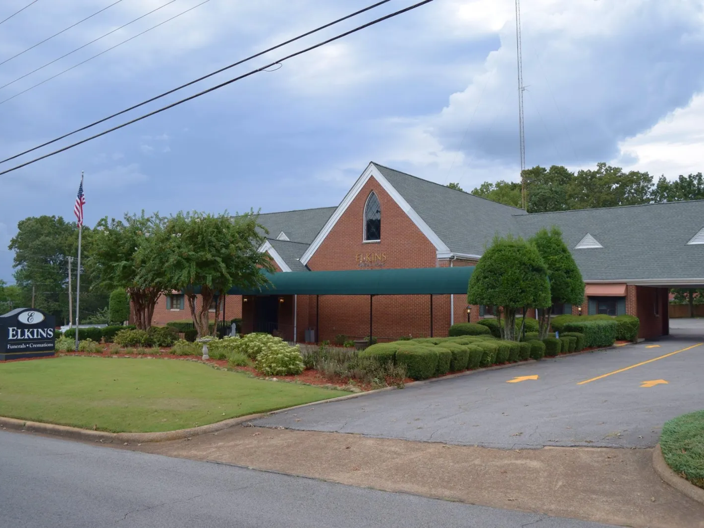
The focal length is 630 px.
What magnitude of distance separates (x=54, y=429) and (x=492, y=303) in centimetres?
1521

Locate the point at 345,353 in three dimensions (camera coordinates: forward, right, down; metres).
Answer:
(18.37, -0.18, 2.61)

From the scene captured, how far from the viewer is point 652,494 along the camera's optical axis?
694cm

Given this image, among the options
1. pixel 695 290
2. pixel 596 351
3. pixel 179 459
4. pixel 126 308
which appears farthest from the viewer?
pixel 695 290

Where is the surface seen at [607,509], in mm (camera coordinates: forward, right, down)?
(6647, 2726, 2623)

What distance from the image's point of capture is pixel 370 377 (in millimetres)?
15993

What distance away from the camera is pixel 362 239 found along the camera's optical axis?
31466mm

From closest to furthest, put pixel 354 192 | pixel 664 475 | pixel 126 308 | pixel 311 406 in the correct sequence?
pixel 664 475 → pixel 311 406 → pixel 354 192 → pixel 126 308

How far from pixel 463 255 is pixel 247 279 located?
32.9 ft

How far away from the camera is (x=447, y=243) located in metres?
29.0

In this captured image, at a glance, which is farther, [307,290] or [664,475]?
[307,290]

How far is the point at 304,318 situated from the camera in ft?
108

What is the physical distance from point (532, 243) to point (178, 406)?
1686 centimetres

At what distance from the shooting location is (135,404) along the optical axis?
13.4 meters

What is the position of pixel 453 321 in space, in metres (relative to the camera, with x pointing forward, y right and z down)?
(28.31, 4.59, 2.59)

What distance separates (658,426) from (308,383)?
344 inches

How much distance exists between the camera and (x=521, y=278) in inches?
881

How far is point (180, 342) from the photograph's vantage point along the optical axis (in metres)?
23.7

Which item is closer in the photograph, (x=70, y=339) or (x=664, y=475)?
(x=664, y=475)

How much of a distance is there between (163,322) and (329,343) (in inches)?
705

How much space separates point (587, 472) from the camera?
7.82 meters

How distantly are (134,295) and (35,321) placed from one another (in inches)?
269

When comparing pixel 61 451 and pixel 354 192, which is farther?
pixel 354 192
